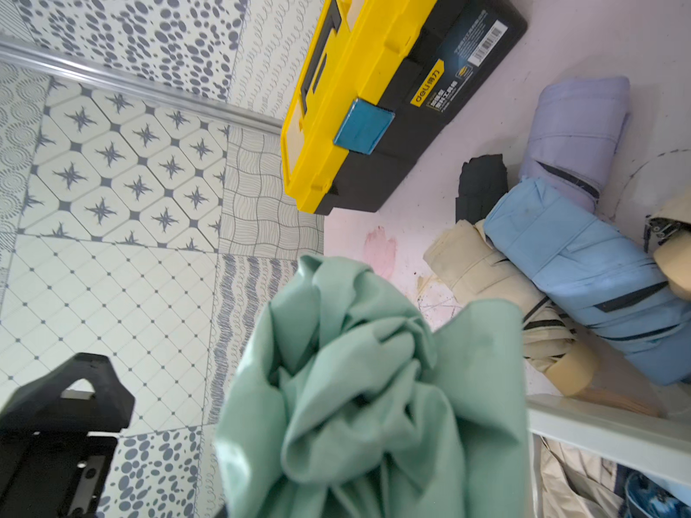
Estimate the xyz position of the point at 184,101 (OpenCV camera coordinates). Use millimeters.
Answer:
(-381, -349, 685)

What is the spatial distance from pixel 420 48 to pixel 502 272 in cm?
22.9

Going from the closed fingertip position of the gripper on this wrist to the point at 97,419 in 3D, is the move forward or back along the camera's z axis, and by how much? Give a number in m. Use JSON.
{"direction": "forward", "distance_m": 0.098}

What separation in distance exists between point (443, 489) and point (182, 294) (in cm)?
70.9

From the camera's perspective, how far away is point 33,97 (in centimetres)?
57.2

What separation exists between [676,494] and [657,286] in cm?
11.0

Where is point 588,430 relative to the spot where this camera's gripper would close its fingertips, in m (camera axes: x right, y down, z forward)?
(0.109, 0.024, 0.035)

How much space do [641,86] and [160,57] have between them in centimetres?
75.4

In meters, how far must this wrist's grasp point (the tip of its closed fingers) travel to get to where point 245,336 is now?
0.668

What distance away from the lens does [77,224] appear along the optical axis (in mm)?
580

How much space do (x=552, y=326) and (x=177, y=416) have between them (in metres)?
0.704

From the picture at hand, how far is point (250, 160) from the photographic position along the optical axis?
2.518ft

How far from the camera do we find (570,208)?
0.217m

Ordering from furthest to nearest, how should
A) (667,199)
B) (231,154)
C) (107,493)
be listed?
(231,154)
(107,493)
(667,199)

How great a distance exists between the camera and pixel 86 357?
162 mm

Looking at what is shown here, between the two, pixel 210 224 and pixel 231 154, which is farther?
pixel 231 154

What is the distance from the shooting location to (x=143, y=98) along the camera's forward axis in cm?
66.0

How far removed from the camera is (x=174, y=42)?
55.2 centimetres

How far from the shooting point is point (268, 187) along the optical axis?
0.782 metres

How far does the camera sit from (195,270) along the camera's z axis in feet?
2.203

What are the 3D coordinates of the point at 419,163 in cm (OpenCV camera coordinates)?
(11.9, -14.2, 46.0)

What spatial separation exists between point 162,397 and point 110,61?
25.94 inches

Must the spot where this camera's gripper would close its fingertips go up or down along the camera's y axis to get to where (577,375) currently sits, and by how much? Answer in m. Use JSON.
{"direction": "down", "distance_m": 0.034}

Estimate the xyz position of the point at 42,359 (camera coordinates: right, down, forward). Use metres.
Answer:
(-0.548, 0.170, 0.534)

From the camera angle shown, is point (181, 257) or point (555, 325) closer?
point (555, 325)

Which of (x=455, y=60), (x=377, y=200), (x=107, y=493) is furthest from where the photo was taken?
(x=107, y=493)
